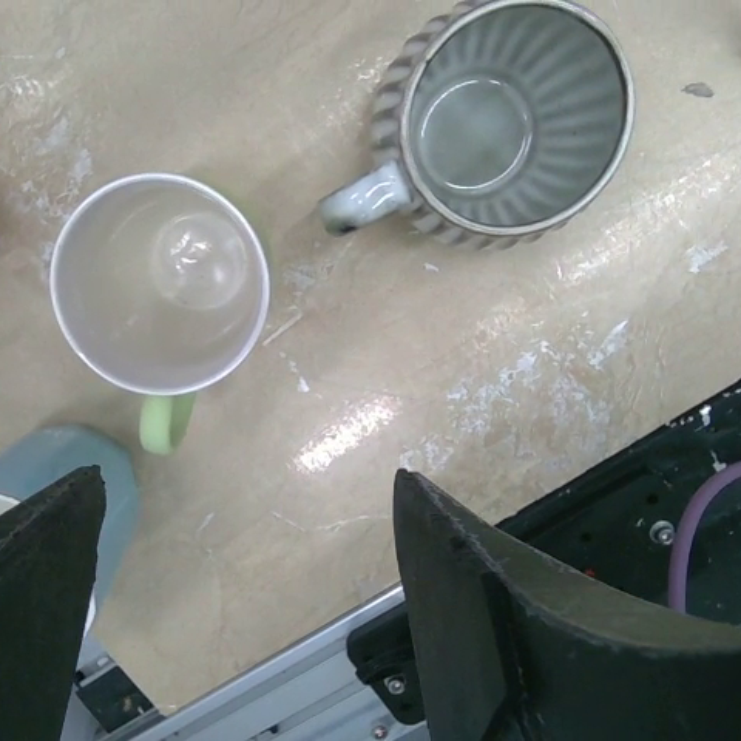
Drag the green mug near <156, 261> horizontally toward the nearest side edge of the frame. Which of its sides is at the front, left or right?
left
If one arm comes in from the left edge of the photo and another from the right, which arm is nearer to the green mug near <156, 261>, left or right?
left
